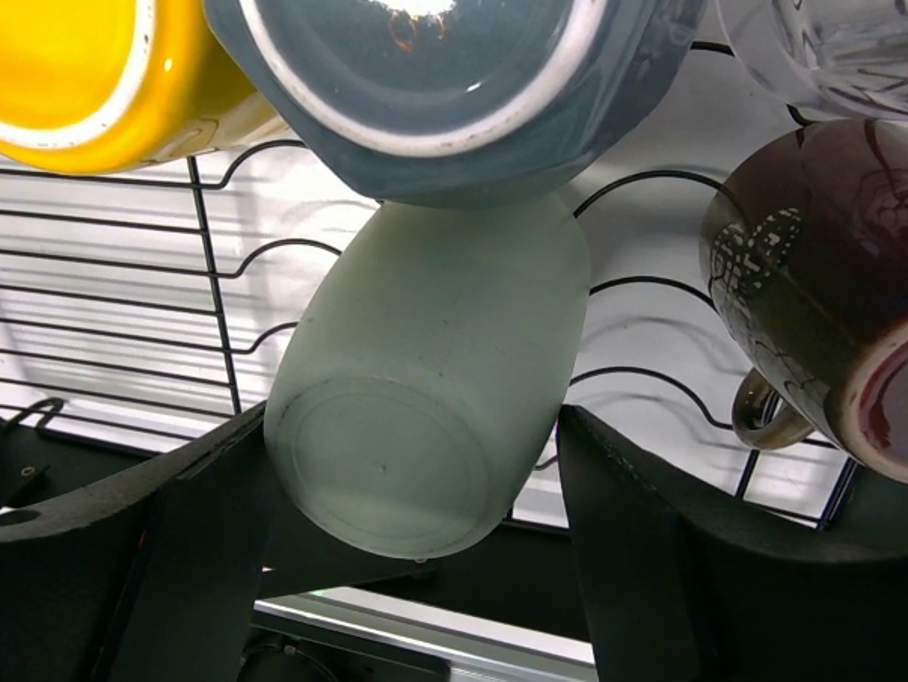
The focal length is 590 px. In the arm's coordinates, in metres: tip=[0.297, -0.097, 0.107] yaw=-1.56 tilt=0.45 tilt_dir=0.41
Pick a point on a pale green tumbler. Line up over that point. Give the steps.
Pale green tumbler: at (426, 371)
Spot straight below the gripper: (422, 415)
Error right in the picture: about 0.008 m
Error up in the picture: about 0.030 m
Picture right, in the arm's axes = (cos(yaw), sin(yaw)) = (cos(-1.56), sin(-1.56)) = (0.011, -1.000)
Picture up, in the arm's axes = (-sin(yaw), cos(yaw)) = (1.000, 0.011)
Move = error right * picture right + error up * picture up = 0.008 * (0.011, -1.000) + 0.030 * (1.000, 0.011) = (0.030, -0.008) m
New position = tip + move = (0.297, -0.097) + (0.030, -0.008) = (0.327, -0.105) m
Length of the move = sqrt(0.030^2 + (-0.008)^2) = 0.031 m
Already lined up (within 0.02 m)? 0.031 >= 0.02, so no
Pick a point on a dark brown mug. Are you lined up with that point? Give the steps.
Dark brown mug: at (815, 257)
Spot straight below the gripper: (422, 415)
Error right in the picture: about 0.083 m
Error up in the picture: about 0.044 m
Picture right, in the arm's axes = (cos(yaw), sin(yaw)) = (cos(-1.56), sin(-1.56)) = (0.011, -1.000)
Picture up, in the arm's axes = (-sin(yaw), cos(yaw)) = (1.000, 0.011)
Move = error right * picture right + error up * picture up = 0.083 * (0.011, -1.000) + 0.044 * (1.000, 0.011) = (0.045, -0.083) m
New position = tip + move = (0.297, -0.097) + (0.045, -0.083) = (0.342, -0.180) m
Length of the move = sqrt(0.045^2 + (-0.083)^2) = 0.094 m
Lined up (within 0.02 m)? 0.094 >= 0.02, so no
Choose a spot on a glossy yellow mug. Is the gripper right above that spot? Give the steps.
Glossy yellow mug: at (97, 76)
Spot straight below the gripper: (422, 415)
Error right in the picture: about -0.060 m
Error up in the picture: about 0.078 m
Picture right, in the arm's axes = (cos(yaw), sin(yaw)) = (cos(-1.56), sin(-1.56)) = (0.011, -1.000)
Picture up, in the arm's axes = (-sin(yaw), cos(yaw)) = (1.000, 0.011)
Move = error right * picture right + error up * picture up = -0.060 * (0.011, -1.000) + 0.078 * (1.000, 0.011) = (0.077, 0.061) m
New position = tip + move = (0.297, -0.097) + (0.077, 0.061) = (0.374, -0.036) m
Length of the move = sqrt(0.077^2 + 0.061^2) = 0.098 m
Lined up (within 0.02 m)? 0.098 >= 0.02, so no
